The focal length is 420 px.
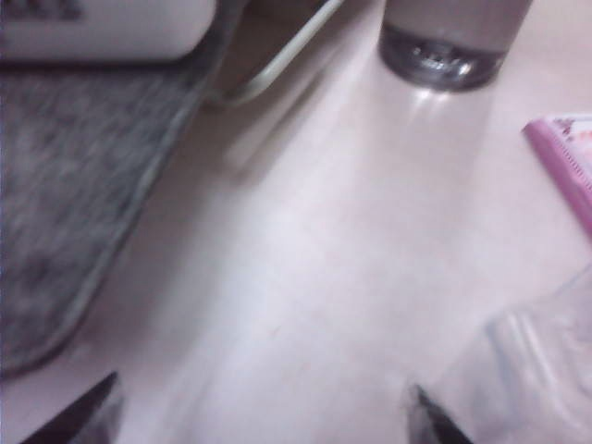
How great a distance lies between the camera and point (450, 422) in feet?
0.268

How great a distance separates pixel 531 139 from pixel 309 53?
127 mm

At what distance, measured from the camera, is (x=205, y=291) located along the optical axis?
156mm

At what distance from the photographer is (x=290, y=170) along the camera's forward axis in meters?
0.191

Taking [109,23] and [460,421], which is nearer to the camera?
[109,23]

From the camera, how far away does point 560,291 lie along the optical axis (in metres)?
0.161

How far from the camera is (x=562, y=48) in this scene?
254 mm

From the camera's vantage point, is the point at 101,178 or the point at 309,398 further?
the point at 309,398

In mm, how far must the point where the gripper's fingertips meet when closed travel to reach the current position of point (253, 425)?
45

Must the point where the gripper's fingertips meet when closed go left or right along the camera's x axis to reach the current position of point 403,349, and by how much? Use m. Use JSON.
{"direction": "right", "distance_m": 0.044}

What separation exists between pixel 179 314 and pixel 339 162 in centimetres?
9.7

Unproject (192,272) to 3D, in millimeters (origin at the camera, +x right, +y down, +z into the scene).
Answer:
(-42, 19, 161)

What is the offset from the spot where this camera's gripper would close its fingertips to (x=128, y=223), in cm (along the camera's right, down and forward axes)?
(-3.2, -3.8, 0.5)

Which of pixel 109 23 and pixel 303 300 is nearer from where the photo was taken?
pixel 109 23

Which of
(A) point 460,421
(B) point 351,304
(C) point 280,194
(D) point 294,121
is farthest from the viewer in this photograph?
(D) point 294,121

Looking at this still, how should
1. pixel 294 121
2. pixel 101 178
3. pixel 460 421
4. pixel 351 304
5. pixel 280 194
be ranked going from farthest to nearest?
pixel 294 121 > pixel 280 194 > pixel 351 304 > pixel 460 421 > pixel 101 178

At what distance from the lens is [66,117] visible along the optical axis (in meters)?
0.107

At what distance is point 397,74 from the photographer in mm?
231

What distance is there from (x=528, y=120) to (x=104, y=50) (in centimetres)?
19.7

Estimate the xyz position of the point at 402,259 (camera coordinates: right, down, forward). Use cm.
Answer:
(3.9, 1.4, 16.7)

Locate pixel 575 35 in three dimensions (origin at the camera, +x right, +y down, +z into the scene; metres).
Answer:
(0.170, -0.117, 0.262)

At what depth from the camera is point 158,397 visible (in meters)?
0.135

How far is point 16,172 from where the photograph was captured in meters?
0.097

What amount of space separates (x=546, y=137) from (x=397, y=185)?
77 mm

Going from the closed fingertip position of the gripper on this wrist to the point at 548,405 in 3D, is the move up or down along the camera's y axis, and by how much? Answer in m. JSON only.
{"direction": "down", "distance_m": 0.022}

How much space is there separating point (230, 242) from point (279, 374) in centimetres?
5.5

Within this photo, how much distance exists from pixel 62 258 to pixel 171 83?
0.191 ft
